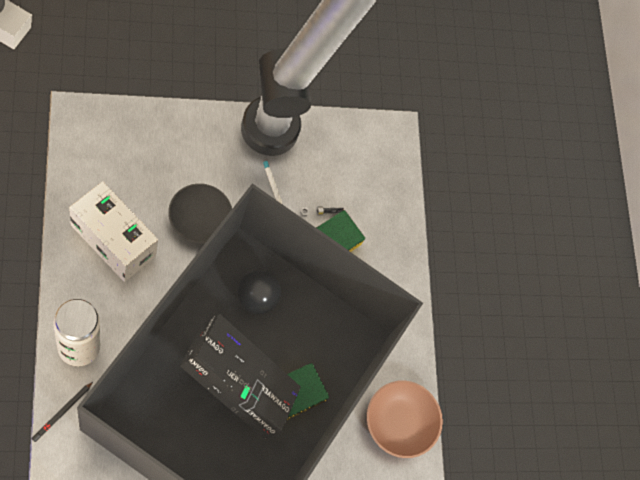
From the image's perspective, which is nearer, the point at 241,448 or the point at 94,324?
the point at 94,324

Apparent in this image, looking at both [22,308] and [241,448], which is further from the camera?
[22,308]

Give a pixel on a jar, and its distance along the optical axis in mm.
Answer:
(77, 332), 1426 mm

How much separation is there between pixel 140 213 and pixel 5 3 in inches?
16.96

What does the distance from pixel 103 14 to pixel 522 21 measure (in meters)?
1.078

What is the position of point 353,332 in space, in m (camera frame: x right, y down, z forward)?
(0.052, 0.144, 1.658)

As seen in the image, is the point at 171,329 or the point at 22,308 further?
the point at 22,308

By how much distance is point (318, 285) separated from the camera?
5.492 feet

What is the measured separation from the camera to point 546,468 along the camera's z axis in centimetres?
238.4

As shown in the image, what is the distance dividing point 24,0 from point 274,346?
1331 mm

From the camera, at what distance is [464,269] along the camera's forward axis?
8.246 feet

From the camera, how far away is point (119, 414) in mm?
1547

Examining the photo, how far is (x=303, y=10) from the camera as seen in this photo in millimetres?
2674

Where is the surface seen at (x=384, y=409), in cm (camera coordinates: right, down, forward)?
(9.9, 25.9, 162.4)

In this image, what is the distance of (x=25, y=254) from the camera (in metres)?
2.326

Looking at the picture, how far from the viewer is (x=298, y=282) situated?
5.477 ft

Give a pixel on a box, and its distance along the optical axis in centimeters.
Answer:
(241,376), 148.1 centimeters

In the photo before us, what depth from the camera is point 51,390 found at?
5.065 ft

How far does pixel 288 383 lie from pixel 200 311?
0.190m
